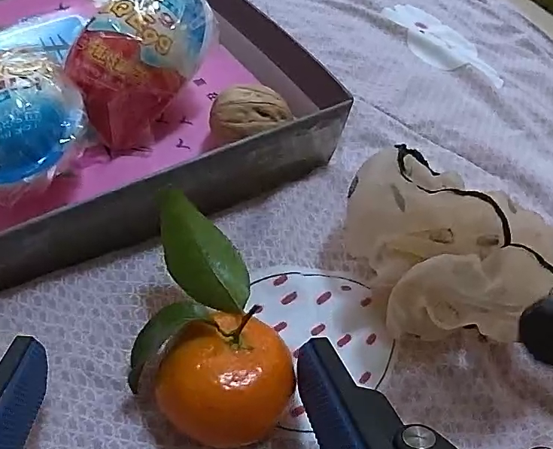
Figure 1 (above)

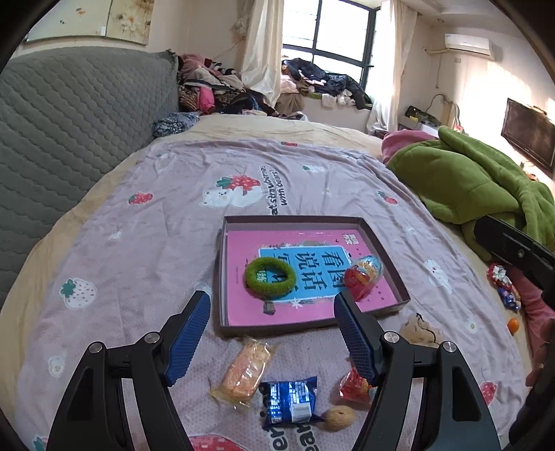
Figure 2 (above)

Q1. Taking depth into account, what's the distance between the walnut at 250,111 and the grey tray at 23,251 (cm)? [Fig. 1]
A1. 9.9 centimeters

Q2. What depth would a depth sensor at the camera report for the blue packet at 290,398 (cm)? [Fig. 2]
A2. 18.9 centimeters

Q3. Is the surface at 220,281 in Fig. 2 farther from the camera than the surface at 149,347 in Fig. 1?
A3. yes

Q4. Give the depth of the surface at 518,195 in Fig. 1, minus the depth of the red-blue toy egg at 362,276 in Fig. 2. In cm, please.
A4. -9.3 centimeters

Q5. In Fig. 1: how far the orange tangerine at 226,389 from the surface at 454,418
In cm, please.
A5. 8.4 centimeters

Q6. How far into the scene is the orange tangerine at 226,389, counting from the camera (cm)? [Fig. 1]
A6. 11.1 centimeters

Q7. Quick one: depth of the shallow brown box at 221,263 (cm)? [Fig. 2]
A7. 33.3 centimeters

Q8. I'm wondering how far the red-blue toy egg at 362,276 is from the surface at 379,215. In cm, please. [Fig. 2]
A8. 28.4 centimeters

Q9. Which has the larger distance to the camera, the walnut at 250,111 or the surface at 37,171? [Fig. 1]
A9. the walnut at 250,111

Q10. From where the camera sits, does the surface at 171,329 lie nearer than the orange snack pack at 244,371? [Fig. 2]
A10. yes

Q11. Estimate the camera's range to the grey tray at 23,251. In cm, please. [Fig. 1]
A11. 13.1 centimeters

